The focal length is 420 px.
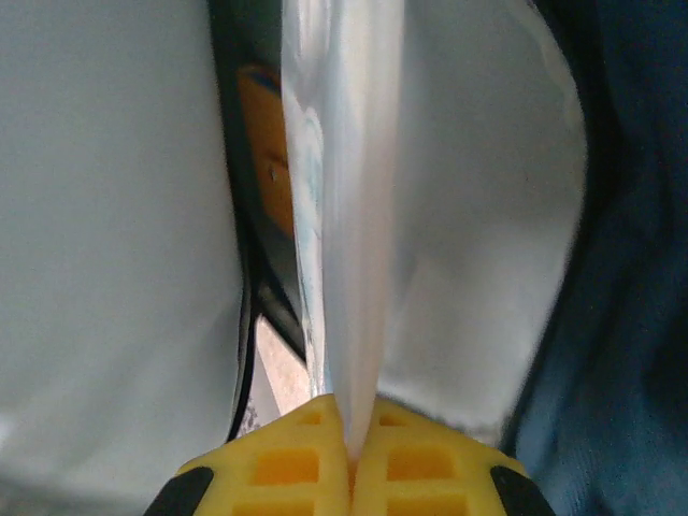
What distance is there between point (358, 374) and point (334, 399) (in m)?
0.01

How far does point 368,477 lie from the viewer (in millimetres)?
62

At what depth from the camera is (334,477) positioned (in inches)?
2.42

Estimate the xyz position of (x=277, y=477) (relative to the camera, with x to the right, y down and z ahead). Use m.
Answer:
(-0.011, 0.036, 0.070)

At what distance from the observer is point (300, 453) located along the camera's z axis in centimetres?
7.0

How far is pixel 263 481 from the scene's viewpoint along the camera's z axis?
6.7cm

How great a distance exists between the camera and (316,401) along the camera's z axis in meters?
0.09

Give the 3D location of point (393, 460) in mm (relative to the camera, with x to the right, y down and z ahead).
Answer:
(8, 33, 70)

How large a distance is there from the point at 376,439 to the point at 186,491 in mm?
31

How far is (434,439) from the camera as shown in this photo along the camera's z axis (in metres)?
0.07

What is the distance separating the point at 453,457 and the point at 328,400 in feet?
0.10

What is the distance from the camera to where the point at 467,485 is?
2.33 inches

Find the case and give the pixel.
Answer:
(344, 161)

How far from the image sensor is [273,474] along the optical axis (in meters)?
0.07
